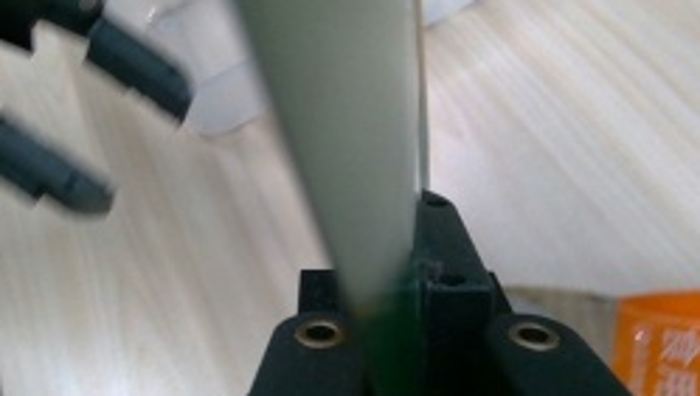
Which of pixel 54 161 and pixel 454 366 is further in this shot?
pixel 54 161

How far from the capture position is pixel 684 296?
22.1cm

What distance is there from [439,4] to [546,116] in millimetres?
91

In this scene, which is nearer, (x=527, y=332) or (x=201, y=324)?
(x=527, y=332)

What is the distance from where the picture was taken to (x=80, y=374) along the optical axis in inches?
11.06

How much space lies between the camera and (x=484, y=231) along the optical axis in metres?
0.293

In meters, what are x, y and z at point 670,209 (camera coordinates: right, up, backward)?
(0.148, -0.005, -0.288)

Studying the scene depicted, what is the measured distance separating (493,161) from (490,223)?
36 mm

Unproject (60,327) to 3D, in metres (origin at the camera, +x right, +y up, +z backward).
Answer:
(-0.142, -0.063, -0.295)

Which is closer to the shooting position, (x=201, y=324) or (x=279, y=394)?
(x=279, y=394)

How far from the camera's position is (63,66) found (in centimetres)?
39.3

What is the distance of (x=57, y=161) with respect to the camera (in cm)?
17.4

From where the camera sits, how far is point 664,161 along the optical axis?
0.987 ft

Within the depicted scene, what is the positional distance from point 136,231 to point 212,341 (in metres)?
0.078

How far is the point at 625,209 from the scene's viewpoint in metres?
0.291

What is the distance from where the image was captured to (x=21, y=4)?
0.646 ft

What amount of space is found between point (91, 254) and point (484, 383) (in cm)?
28.6

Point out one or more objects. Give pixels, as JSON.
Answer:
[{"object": "green film", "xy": [338, 63]}]
